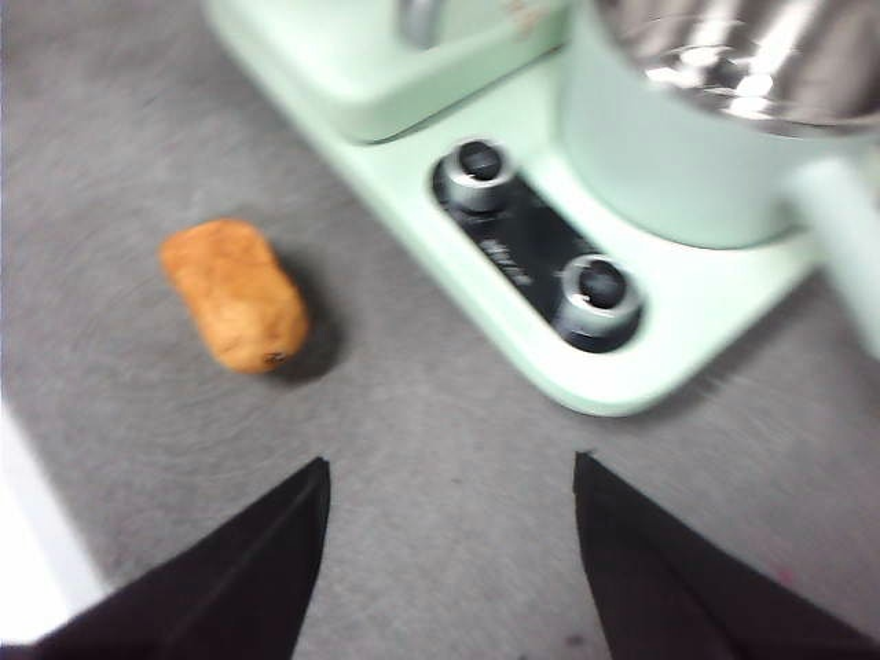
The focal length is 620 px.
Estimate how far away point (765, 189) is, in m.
0.267
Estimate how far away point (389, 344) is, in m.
0.337
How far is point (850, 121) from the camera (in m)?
0.238
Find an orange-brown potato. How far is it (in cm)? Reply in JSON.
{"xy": [235, 294], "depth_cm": 28.9}
